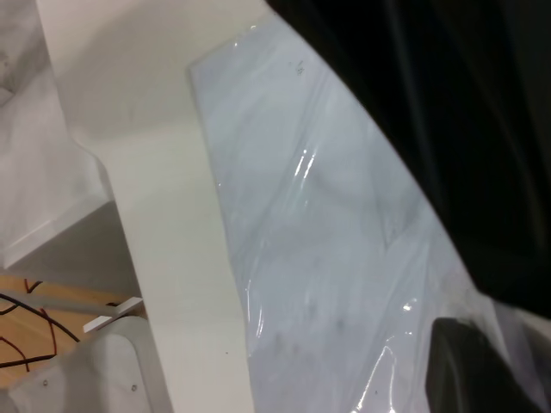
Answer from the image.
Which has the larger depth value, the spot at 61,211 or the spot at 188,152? The spot at 61,211.
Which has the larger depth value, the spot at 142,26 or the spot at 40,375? The spot at 40,375.
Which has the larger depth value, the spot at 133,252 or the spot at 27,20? The spot at 27,20.
